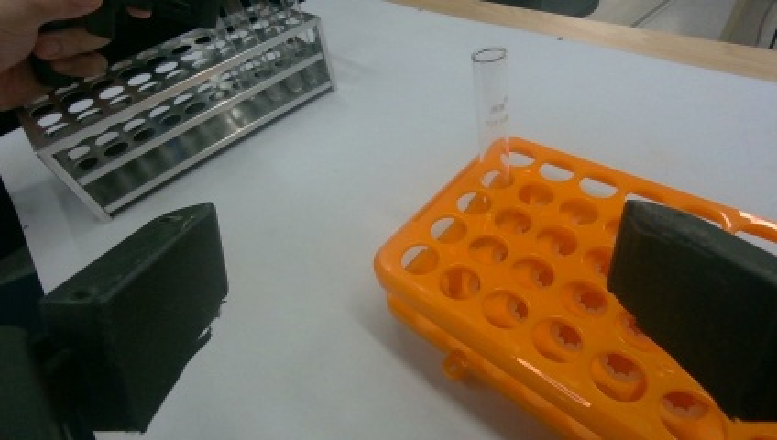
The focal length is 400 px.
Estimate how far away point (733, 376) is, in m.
0.06
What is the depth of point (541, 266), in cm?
17.7
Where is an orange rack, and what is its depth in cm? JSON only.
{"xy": [492, 266], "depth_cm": 17.9}
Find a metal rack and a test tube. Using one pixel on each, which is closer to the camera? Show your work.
Metal rack: pixel (138, 138), depth: about 32.2 cm
Test tube: pixel (490, 59), depth: about 17.2 cm
Depths: 17.2 < 32.2
Answer: test tube
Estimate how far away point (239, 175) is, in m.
0.34
